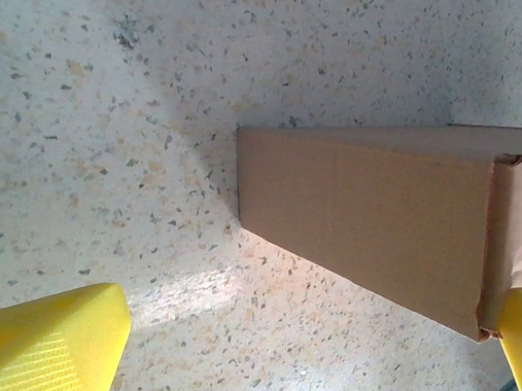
Quick one: depth of the cardboard at column 441, row 218 in mm? Roughly is fine. Return JSON. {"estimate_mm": 94}
Left/right offset of the cardboard at column 441, row 218 with respect to the end effector in mm? Roughly is fine. Return JSON. Positive means right. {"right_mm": 30}
How should the TCP move vertically in its camera image, up or down, to point straight at the cardboard at column 441, row 218? Return JSON. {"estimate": "up"}
